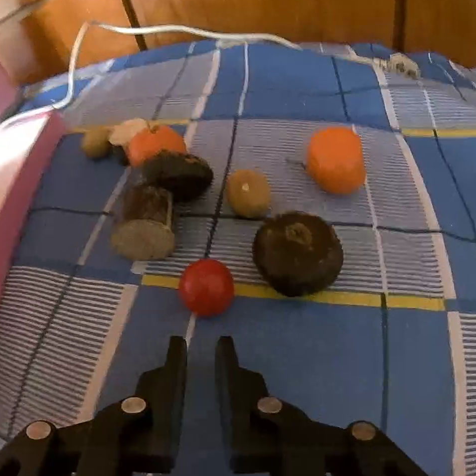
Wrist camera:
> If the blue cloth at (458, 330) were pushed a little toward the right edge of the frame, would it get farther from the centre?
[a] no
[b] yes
[b] yes
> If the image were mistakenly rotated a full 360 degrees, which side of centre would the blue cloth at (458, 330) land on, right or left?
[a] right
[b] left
[a] right
